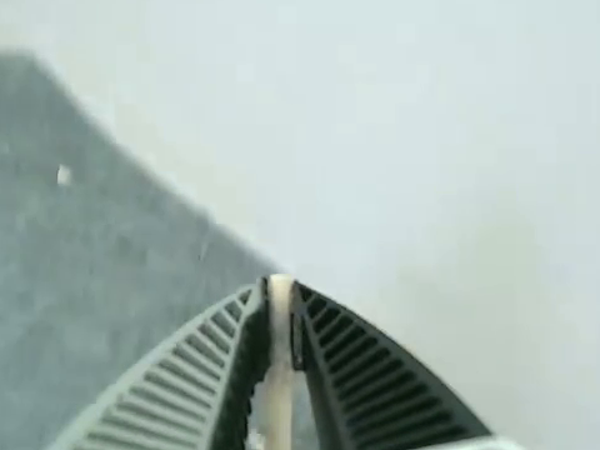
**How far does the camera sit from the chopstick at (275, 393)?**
12.7 centimetres from the camera.

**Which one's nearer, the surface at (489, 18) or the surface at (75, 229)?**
Pretty sure it's the surface at (489, 18).

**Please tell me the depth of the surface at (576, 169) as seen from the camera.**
It's 25.8 centimetres away.

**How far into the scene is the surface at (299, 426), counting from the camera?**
30.3 centimetres, roughly.

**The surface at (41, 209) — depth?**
I'd say 34.2 centimetres.

